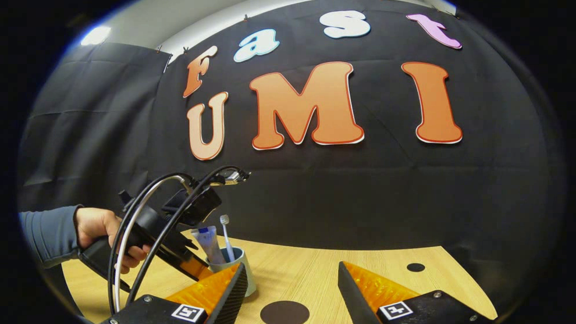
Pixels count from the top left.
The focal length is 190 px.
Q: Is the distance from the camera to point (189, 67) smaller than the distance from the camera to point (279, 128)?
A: no
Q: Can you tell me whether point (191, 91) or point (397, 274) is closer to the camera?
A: point (397, 274)
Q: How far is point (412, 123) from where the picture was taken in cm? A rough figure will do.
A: 42 cm
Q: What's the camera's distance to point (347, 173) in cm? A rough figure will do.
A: 51 cm
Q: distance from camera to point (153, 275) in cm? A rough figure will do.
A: 37 cm
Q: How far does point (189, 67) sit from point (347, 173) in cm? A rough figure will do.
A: 103 cm
